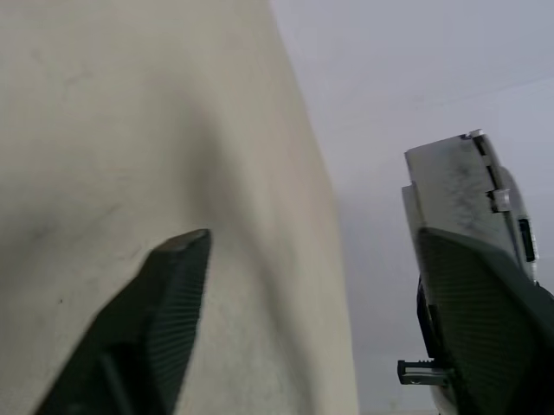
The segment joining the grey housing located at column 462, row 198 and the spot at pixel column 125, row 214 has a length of 0.13 m.
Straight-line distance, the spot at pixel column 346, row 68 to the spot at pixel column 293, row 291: 0.51 m.
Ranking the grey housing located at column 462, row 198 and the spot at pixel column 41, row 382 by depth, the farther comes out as the grey housing located at column 462, row 198.
